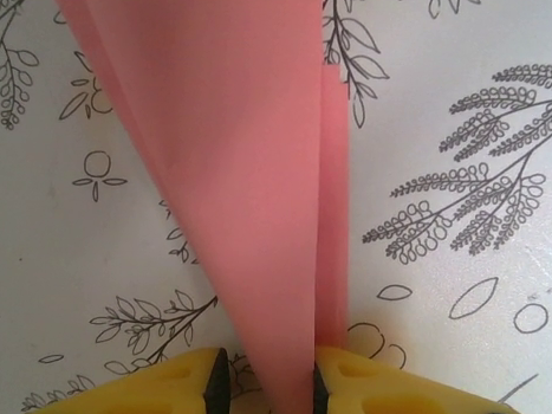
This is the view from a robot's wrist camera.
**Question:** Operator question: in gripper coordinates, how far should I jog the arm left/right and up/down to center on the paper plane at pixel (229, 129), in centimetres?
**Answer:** left: 0.7 / up: 4.7

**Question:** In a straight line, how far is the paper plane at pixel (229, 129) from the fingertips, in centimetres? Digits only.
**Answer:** 4.9

